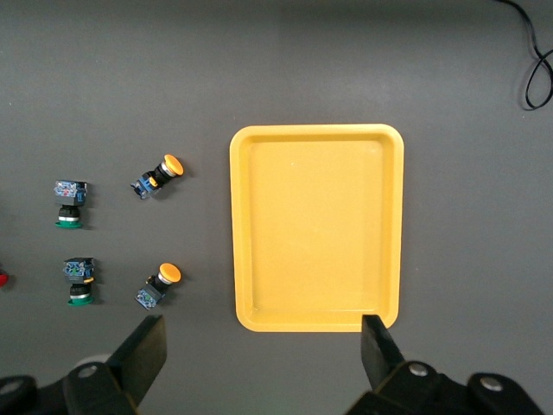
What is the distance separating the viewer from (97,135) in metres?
0.554

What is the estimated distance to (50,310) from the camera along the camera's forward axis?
60.3 centimetres

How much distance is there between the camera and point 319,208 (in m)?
0.550

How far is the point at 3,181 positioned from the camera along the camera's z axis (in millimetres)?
574

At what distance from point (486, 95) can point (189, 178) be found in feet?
1.603

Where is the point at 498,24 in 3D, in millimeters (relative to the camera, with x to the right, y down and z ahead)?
(332, -278, 500)

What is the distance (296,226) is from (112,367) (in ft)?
1.479

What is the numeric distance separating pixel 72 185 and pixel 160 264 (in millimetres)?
193

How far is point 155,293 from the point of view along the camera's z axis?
0.556m

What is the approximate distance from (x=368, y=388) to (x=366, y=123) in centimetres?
46.2

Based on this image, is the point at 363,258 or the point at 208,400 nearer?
the point at 363,258

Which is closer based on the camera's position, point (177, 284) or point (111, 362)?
point (111, 362)

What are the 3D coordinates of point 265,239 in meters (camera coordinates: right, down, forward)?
(-0.022, 0.052, 0.561)

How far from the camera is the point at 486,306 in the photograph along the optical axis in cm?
56.1

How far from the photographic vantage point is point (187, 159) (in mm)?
552

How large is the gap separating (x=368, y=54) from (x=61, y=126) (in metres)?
0.515

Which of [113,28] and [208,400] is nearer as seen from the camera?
[113,28]

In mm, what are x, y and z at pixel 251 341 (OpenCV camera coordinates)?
(-48, 234, 591)

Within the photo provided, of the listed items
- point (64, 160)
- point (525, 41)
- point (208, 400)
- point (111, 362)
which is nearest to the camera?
point (111, 362)

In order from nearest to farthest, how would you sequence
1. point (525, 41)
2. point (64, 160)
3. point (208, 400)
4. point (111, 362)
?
point (111, 362), point (525, 41), point (64, 160), point (208, 400)

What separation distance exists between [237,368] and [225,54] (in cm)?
53.7

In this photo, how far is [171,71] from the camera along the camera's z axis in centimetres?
53.4

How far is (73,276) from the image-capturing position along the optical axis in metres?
0.562
